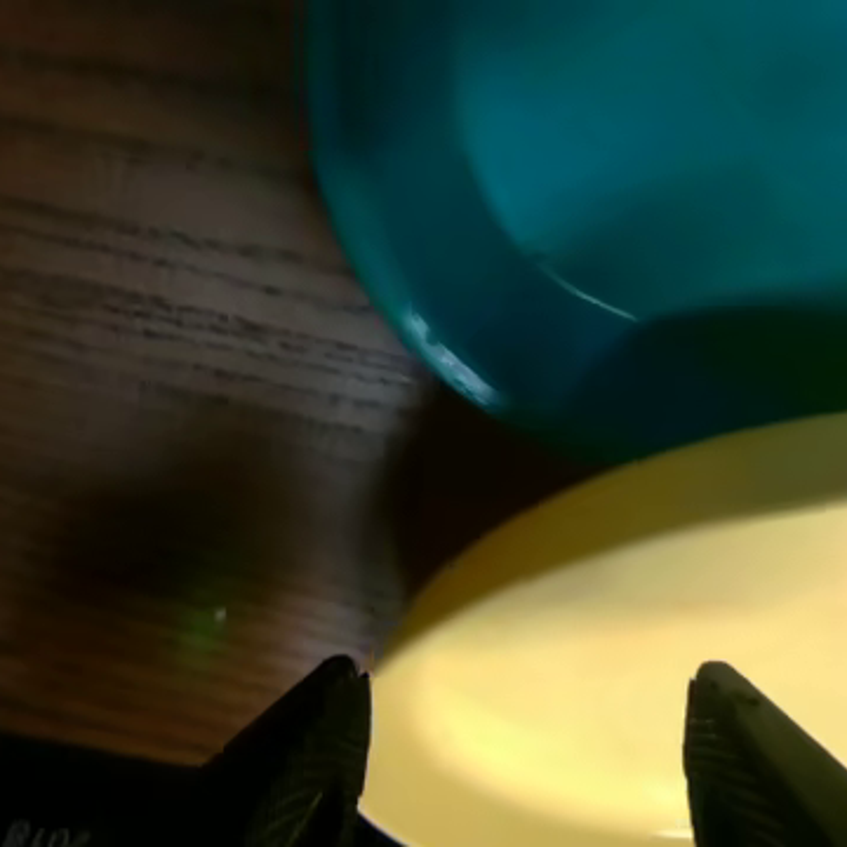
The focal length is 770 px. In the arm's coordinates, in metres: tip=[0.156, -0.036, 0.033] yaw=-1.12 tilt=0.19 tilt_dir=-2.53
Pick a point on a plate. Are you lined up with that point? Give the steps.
Plate: at (721, 215)
Going straight down, the gripper lands at: (516, 468)
Gap right in the picture ≈ 0.028 m
Gap up in the picture ≈ 0.046 m
Picture right, in the arm's axes = (cos(yaw), sin(yaw)) = (cos(-1.12), sin(-1.12)) = (0.436, -0.900)
Picture up, in the arm's axes = (-sin(yaw), cos(yaw)) = (0.900, 0.436)
Move = gap right × picture right + gap up × picture up = 0.028 × (0.436, -0.900) + 0.046 × (0.900, 0.436) = (0.054, -0.005) m
New position = tip + move = (0.156, -0.036) + (0.054, -0.005) = (0.210, -0.041) m
Length of the move = √(0.054² + (-0.005)²) = 0.054 m
Lined up (within 0.02 m)? 0.054 ≥ 0.02, so no
